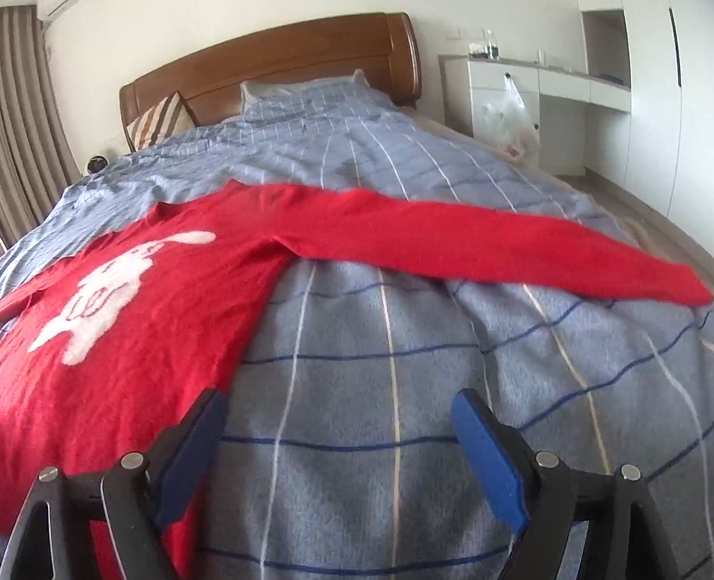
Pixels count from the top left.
**Question:** Please determine whether the spot at pixel [414, 57] is closer to the camera than the spot at pixel [352, 161]. Answer in JSON.
**Answer:** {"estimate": false}

**Question:** Compared with the spot at pixel [307, 401], is the spot at pixel [272, 95] closer to the camera? Answer in JSON.
**Answer:** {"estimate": false}

**Question:** Could you estimate how far the spot at pixel [159, 91] is from the camera? (Unit: cm) Answer in JSON.
**Answer:** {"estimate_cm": 141}

**Question:** Guess how far the spot at pixel [264, 93] is from the lens. (Unit: cm) Answer in JSON.
**Answer:** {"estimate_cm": 137}

**Question:** At what distance from the camera does the spot at pixel [465, 78] appear? (Unit: cm) Answer in JSON.
**Answer:** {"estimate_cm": 130}

**Question:** If you stretched a string from the spot at pixel [414, 57] straight to the spot at pixel [352, 161], how long would it be? (Unit: cm) Answer in JSON.
**Answer:** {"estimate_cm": 150}

**Question:** I'd like to know the distance between the spot at pixel [465, 78] and the spot at pixel [159, 91]. (Unit: cm) Answer in JSON.
**Answer:** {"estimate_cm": 171}

